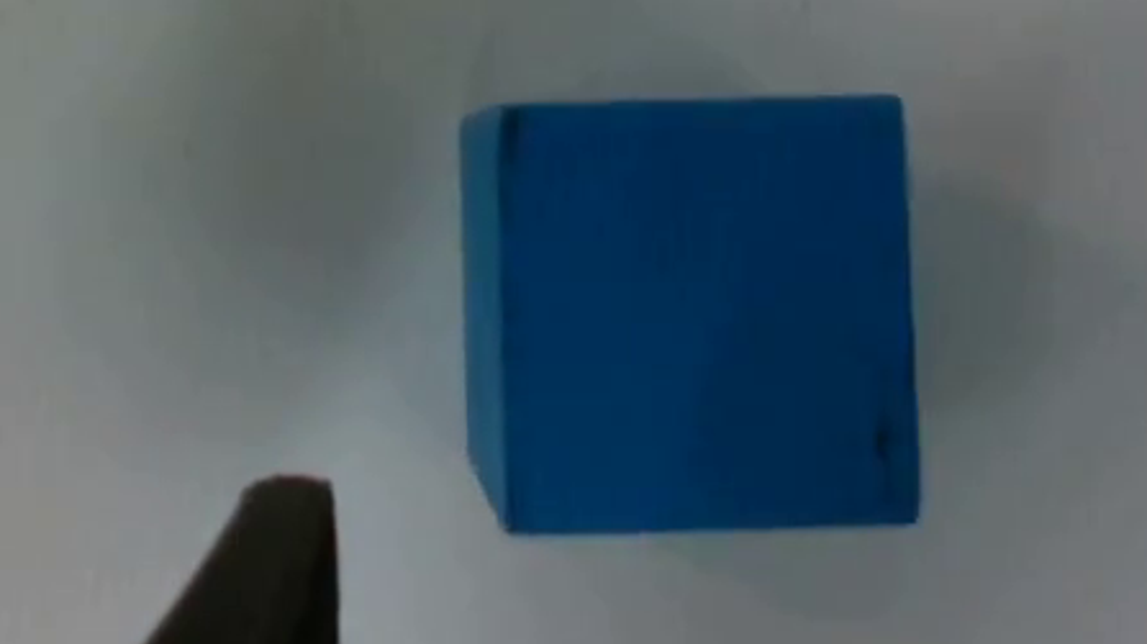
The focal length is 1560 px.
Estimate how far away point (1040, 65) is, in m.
0.232
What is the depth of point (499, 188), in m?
0.177
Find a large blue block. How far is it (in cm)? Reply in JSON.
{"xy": [691, 314], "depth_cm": 17.6}
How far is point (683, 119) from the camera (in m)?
0.179
